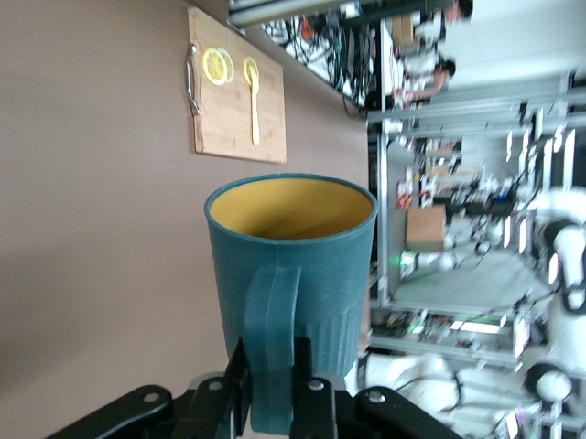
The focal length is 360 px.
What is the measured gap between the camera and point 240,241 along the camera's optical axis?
0.451 ft

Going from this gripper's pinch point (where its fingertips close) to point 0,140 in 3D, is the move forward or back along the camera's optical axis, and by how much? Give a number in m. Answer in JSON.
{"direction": "forward", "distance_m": 0.183}

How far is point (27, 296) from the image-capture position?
1.216ft

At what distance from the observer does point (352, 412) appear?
11.0 centimetres

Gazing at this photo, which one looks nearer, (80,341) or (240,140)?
(80,341)

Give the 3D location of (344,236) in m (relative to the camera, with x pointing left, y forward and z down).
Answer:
(-0.018, 0.134, 0.005)

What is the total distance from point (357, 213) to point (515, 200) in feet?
3.17

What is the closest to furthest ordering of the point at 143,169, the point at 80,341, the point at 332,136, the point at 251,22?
the point at 80,341 < the point at 143,169 < the point at 251,22 < the point at 332,136

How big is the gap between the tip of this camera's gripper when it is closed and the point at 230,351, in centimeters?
3.2

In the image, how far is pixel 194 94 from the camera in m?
0.59

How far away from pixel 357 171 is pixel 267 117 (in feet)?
2.88

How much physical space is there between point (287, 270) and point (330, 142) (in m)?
1.19

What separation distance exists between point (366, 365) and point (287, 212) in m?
1.13

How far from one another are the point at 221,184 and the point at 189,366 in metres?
0.33

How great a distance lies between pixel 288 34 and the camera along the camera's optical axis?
92.6cm

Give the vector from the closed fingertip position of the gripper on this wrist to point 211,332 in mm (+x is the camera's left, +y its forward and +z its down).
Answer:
(145, 493, 141)

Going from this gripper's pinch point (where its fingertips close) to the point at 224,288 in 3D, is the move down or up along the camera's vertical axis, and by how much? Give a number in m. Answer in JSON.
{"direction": "up", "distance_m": 0.033}

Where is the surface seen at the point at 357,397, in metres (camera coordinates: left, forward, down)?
(-0.020, 0.112, 0.055)

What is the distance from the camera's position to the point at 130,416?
9.9 centimetres

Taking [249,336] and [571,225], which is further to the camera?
[571,225]

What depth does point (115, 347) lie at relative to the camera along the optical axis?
46.9 cm

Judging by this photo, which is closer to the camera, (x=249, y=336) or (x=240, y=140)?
(x=249, y=336)

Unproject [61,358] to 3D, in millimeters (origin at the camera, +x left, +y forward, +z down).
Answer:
(269, 404, 156)

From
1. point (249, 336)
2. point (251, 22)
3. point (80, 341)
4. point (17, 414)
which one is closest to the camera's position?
point (249, 336)

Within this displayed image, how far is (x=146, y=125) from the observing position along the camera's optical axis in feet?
1.68

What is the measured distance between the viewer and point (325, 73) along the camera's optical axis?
1209mm

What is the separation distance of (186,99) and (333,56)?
825 millimetres
